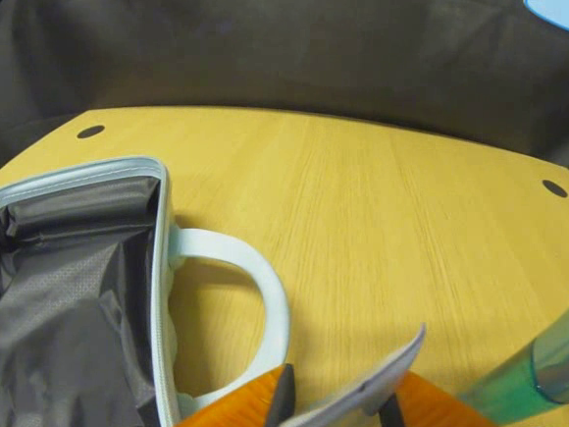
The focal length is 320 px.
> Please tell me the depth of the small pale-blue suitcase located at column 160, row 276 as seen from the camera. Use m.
0.16 metres.
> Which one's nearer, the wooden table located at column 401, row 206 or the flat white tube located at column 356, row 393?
The flat white tube.
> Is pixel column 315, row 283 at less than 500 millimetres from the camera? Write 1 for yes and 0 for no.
1
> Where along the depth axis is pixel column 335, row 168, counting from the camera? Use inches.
15 inches.
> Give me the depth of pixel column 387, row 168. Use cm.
39 centimetres.
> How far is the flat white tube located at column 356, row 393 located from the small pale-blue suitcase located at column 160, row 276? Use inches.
5 inches.
